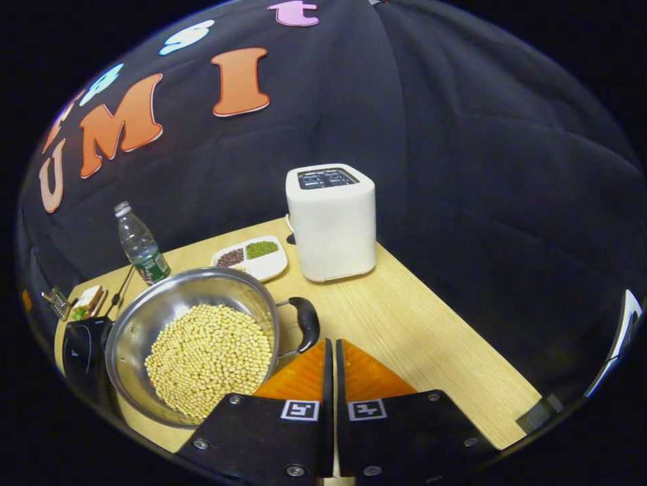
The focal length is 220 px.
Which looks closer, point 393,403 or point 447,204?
point 393,403

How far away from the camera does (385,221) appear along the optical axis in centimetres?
79.7

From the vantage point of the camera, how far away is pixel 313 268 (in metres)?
0.316

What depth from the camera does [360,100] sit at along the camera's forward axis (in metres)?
0.564

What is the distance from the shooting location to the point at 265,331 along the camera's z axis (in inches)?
9.02

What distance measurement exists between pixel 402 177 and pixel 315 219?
1.975 feet

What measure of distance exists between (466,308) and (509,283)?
223mm

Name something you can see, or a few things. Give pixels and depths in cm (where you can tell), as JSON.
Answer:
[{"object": "water bottle", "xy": [141, 246]}, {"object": "black induction cooktop", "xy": [80, 348]}, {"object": "steel pot", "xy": [131, 334]}, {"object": "white toaster", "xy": [330, 222], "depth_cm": 27.8}]

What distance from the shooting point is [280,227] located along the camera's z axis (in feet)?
1.822

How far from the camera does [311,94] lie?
520mm

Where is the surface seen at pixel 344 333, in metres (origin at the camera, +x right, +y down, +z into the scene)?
(0.026, 0.127, 0.246)

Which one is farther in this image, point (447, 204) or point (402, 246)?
point (402, 246)

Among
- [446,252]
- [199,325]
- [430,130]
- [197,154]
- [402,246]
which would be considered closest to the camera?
[199,325]

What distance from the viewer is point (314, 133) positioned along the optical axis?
0.590 m

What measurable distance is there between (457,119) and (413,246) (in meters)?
0.568

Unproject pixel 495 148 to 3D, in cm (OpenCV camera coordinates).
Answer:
(47.2, -30.5, 40.1)

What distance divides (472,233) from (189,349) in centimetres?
76.3

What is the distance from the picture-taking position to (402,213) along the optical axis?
0.805 meters
